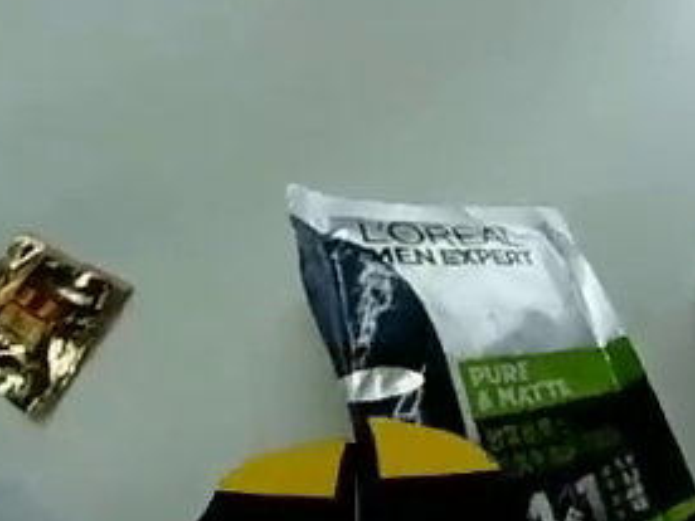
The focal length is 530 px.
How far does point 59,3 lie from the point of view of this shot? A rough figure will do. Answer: 34 centimeters
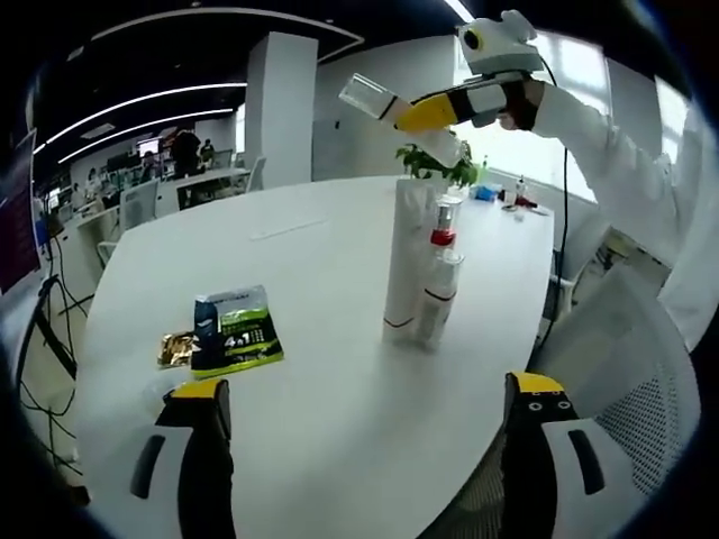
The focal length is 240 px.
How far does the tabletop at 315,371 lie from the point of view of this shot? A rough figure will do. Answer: 24 centimeters
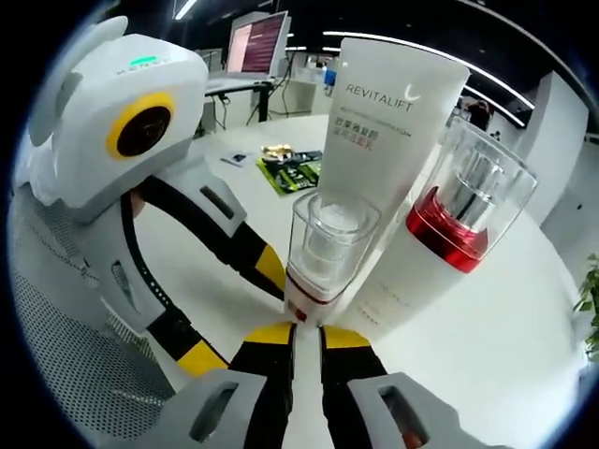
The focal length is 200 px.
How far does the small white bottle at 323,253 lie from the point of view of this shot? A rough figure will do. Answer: 7 centimeters
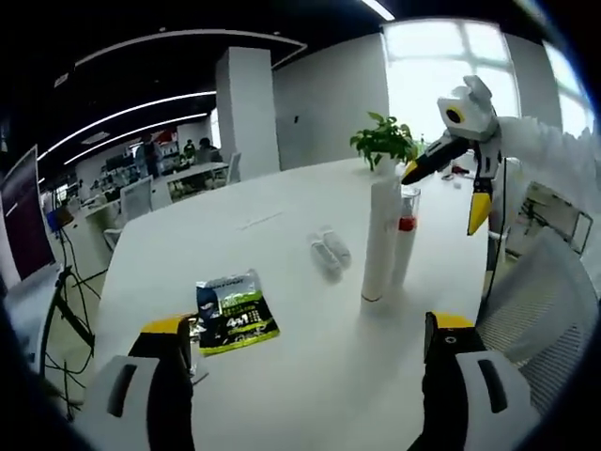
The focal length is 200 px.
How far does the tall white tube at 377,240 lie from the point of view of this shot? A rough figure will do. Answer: 20 centimeters
